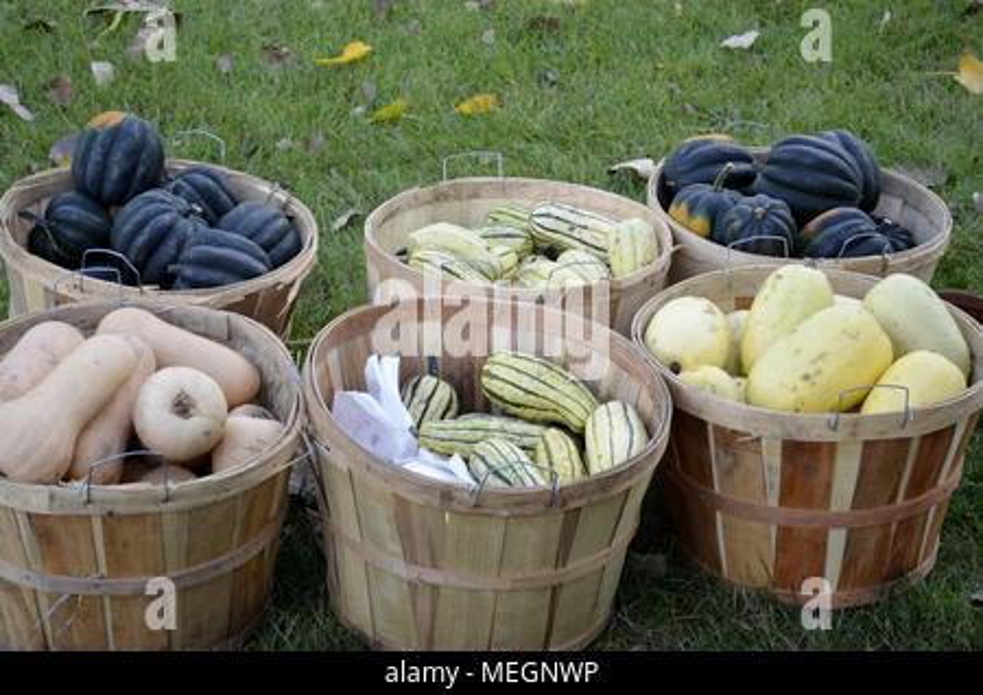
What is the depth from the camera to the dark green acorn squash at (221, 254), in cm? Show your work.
Opposite edges: (170, 271), (265, 251)
Physical size parallel to the image plane: about 25.5 cm
Size in the image = sqrt((265 - 170)^2 + (271 - 251)^2) = 97 px
Focal length: about 1390 px
Distance = focal length * physical size / size in the image = 1390 * 25.5 / 97 = 365.4 cm
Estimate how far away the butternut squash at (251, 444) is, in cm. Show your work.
Opposite edges: (212, 472), (281, 424)
Physical size parallel to the image plane: about 18.5 cm
Size in the image = sqrt((281 - 212)^2 + (472 - 424)^2) = 84 px
Distance = focal length * physical size / size in the image = 1390 * 18.5 / 84 = 306.1 cm
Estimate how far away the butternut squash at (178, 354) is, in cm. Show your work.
Opposite edges: (110, 312), (258, 392)
Physical size parallel to the image plane: about 39.4 cm
Size in the image = sqrt((258 - 110)^2 + (392 - 312)^2) = 168 px
Distance = focal length * physical size / size in the image = 1390 * 39.4 / 168 = 326.0 cm
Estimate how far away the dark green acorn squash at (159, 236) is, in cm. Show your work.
Opposite edges: (196, 206), (141, 281)
Physical size parallel to the image plane: about 25.2 cm
Size in the image = sqrt((196 - 141)^2 + (281 - 206)^2) = 93 px
Distance = focal length * physical size / size in the image = 1390 * 25.2 / 93 = 376.6 cm
